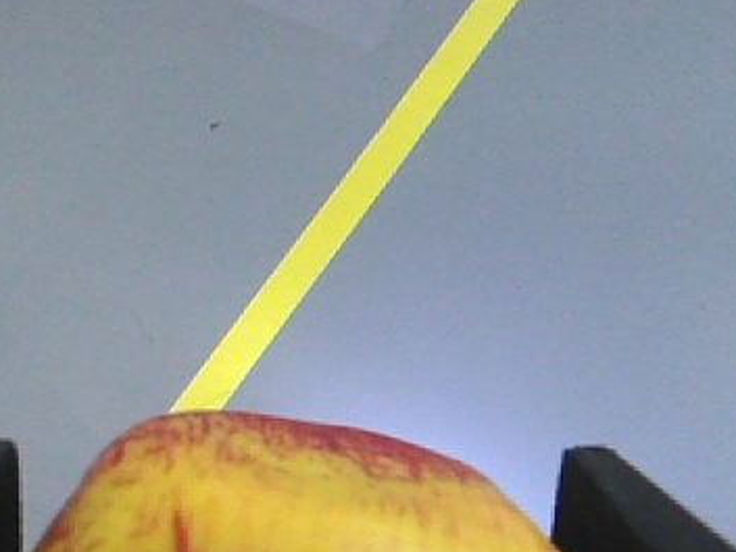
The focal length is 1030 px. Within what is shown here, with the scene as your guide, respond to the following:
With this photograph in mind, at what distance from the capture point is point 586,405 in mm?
1157

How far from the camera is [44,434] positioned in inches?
48.58

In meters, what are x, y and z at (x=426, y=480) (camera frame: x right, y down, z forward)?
(0.006, 0.021, 0.106)

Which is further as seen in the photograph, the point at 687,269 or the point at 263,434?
the point at 687,269

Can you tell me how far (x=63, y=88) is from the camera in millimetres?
1504

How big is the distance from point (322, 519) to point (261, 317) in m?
1.19

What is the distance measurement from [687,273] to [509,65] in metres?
0.38

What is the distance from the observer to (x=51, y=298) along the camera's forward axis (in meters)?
1.33

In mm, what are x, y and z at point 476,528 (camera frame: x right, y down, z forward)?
(10, 23, 96)

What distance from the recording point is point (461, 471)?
4.32 inches

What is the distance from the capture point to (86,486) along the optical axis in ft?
0.32

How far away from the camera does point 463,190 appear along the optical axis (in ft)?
4.30

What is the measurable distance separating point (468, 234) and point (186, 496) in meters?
1.20

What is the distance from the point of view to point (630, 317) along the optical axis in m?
1.20

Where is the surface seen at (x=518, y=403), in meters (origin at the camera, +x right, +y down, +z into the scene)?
(0.167, 0.142, 1.170)

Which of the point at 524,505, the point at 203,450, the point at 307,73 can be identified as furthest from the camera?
the point at 307,73

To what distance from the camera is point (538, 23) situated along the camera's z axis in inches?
55.86

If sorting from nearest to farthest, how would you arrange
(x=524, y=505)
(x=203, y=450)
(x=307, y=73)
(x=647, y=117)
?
(x=203, y=450), (x=524, y=505), (x=647, y=117), (x=307, y=73)

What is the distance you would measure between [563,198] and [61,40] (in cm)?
80.5

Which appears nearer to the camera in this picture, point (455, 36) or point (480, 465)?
point (480, 465)

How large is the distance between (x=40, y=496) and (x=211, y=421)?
1.18 meters

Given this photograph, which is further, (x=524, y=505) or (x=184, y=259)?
(x=184, y=259)

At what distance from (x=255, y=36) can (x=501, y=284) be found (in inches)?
21.51
